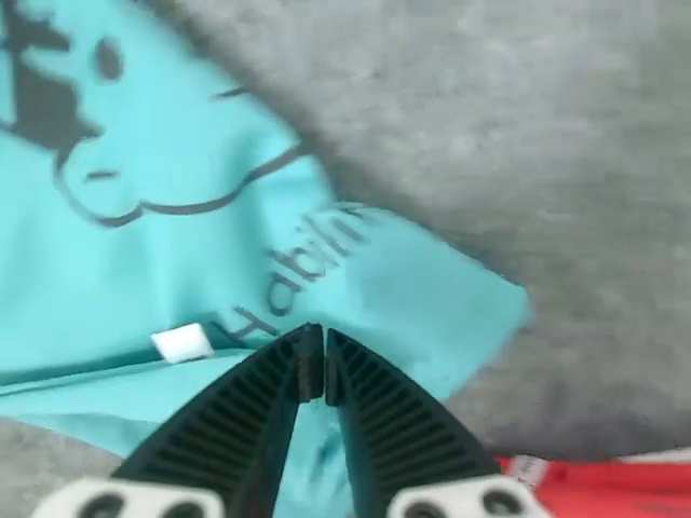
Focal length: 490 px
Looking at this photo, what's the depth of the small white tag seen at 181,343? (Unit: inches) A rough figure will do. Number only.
6

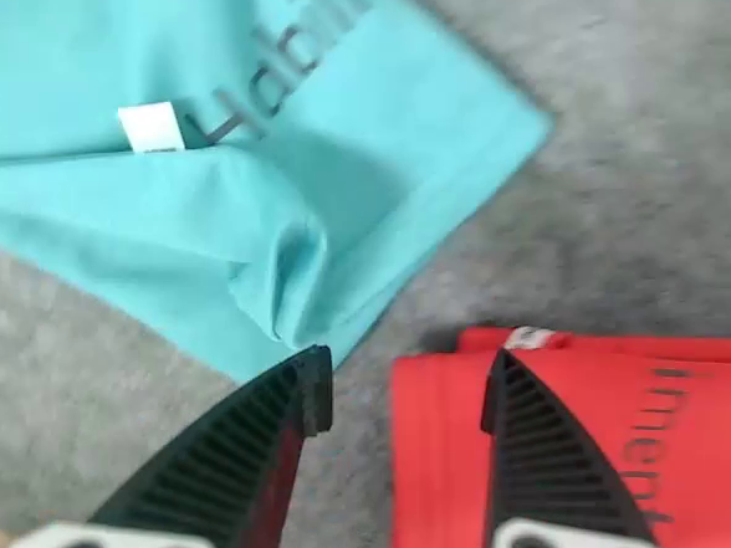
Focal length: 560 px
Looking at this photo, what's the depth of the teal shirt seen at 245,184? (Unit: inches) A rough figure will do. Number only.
7

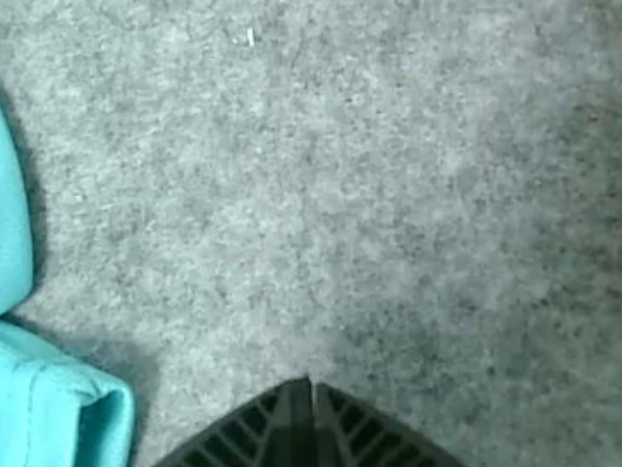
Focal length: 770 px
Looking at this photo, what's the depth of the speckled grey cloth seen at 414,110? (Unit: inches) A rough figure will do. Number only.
6

